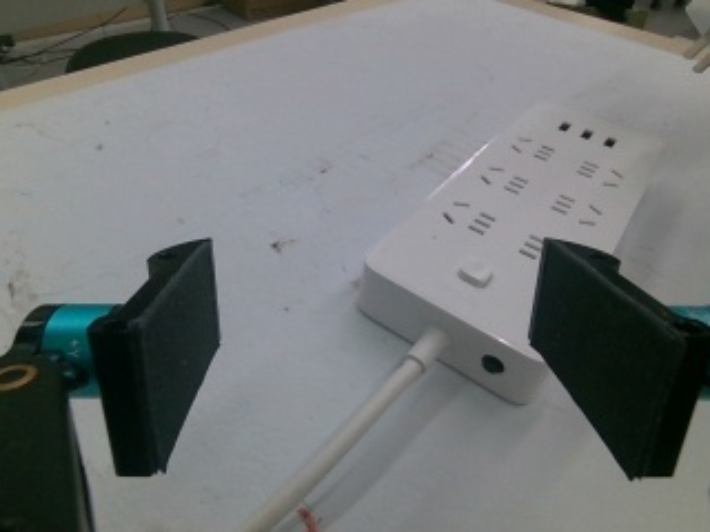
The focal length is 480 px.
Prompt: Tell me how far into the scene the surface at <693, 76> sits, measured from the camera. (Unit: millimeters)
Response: 469 mm

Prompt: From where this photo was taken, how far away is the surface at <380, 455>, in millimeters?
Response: 178 mm

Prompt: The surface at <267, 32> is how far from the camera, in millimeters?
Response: 482 mm

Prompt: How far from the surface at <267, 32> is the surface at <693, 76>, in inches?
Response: 16.3 in

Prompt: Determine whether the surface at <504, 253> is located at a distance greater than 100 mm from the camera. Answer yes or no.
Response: yes

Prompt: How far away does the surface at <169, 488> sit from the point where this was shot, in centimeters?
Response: 16.2 cm

